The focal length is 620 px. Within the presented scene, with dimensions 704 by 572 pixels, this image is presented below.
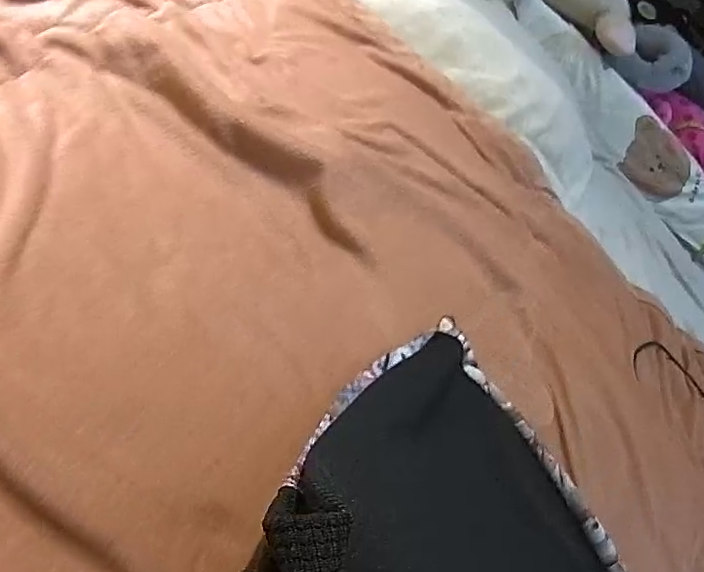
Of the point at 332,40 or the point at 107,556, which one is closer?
the point at 107,556

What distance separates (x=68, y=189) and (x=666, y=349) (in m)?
0.674

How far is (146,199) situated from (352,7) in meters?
0.492

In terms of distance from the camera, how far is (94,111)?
1.089ft

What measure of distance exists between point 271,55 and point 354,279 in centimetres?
25.7

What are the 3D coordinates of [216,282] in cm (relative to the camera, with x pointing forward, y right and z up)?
(30.2, -6.6, 0.3)

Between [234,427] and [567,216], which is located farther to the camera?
[567,216]

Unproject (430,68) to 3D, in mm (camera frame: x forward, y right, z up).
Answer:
(717, 97, 266)

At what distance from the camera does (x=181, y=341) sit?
264mm

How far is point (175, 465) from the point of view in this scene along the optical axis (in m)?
0.222

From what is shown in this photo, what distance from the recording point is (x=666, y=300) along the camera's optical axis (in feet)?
2.947

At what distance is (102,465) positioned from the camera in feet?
0.658

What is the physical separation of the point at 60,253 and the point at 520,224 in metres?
0.461

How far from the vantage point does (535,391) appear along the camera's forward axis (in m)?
0.420

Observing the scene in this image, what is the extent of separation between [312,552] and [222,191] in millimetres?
279

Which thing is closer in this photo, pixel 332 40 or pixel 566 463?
pixel 566 463

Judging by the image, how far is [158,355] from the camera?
25.1cm

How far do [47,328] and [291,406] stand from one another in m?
0.115

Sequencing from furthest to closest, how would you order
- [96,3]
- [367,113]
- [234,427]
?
1. [367,113]
2. [96,3]
3. [234,427]

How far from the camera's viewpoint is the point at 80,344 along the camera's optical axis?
0.754ft

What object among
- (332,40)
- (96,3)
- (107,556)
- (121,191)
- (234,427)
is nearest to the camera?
(107,556)

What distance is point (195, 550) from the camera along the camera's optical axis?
0.663ft

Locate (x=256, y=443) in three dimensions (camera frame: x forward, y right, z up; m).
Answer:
(0.253, -0.040, -0.066)
